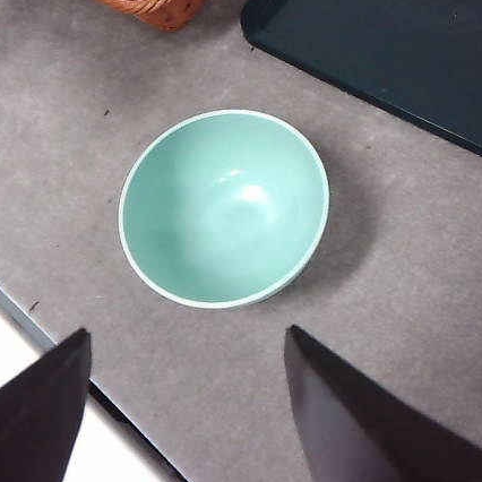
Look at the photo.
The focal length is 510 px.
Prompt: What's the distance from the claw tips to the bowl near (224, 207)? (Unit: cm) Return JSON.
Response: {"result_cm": 21.9}

